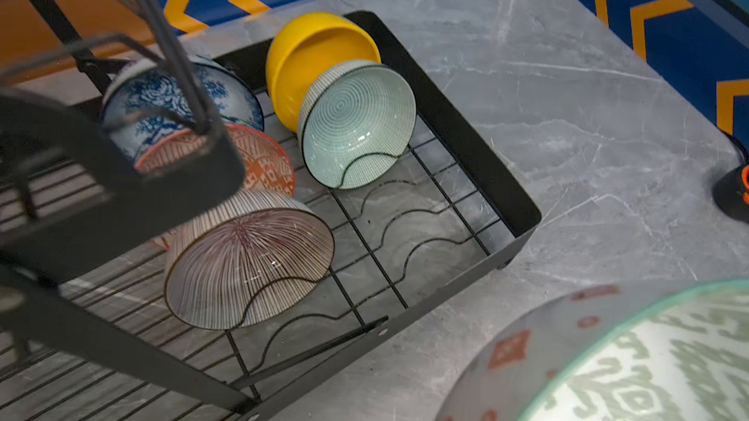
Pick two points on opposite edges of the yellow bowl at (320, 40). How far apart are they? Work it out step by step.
Physical size ≈ 9.5 cm
Edges: (269, 95), (355, 24)
Size in pixels = √((355 - 269)² + (95 - 24)²) = 112 px
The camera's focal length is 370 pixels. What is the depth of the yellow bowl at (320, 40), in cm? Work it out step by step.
Depth = focal length × physical size / size in pixels = 370 × 9.5 / 112 = 31.4 cm
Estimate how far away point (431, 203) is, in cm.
38.0
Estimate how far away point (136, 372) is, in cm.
12.5
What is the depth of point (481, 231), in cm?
34.6
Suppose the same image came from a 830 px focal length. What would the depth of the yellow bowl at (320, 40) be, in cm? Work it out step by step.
Depth = focal length × physical size / size in pixels = 830 × 9.5 / 112 = 70.4 cm
